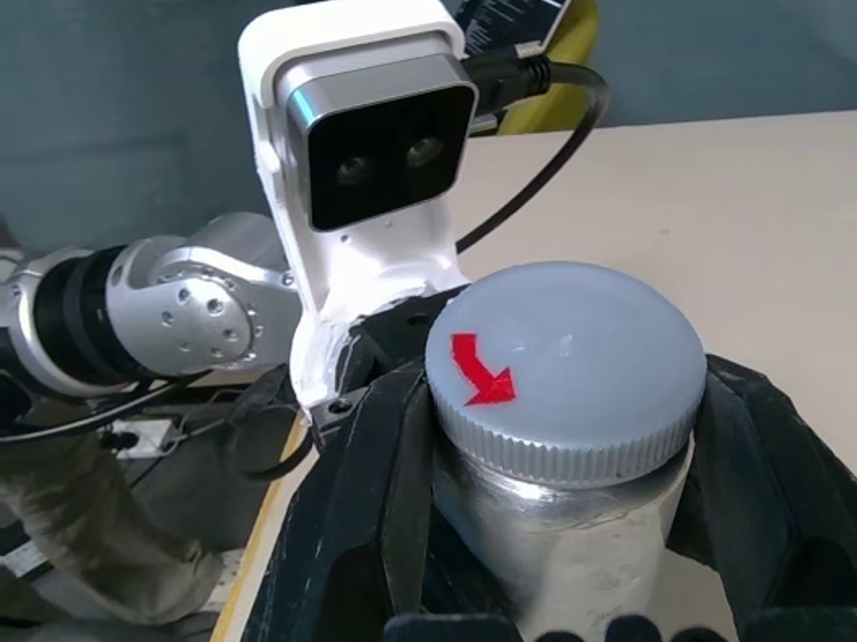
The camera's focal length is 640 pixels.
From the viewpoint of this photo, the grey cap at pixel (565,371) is 4.5 inches away.
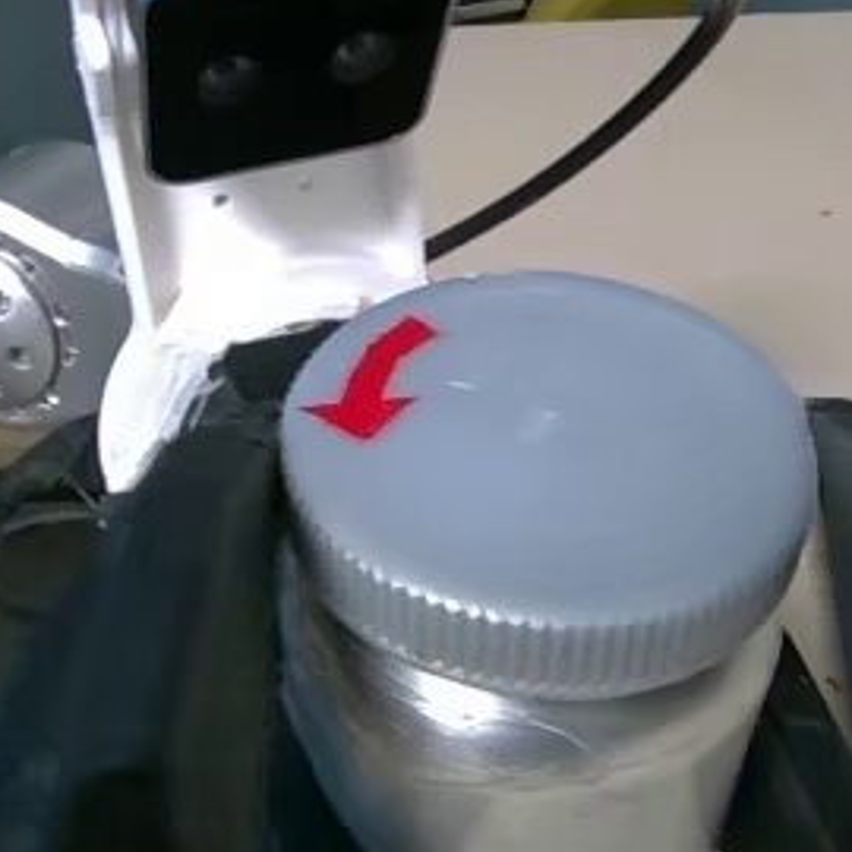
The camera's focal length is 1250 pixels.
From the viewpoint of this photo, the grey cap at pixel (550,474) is 4.8 inches away.
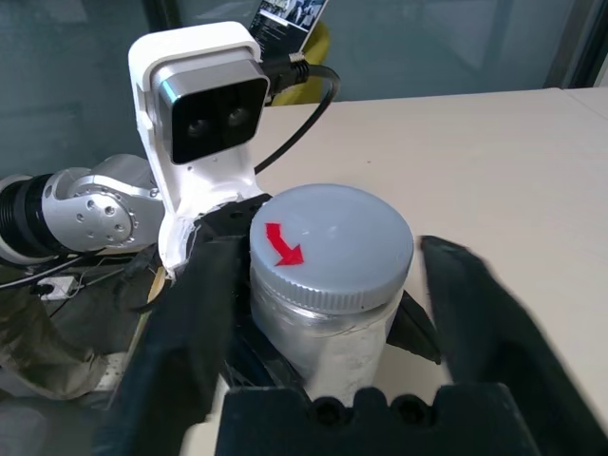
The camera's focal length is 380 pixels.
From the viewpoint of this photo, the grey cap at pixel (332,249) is 4.7 inches away.
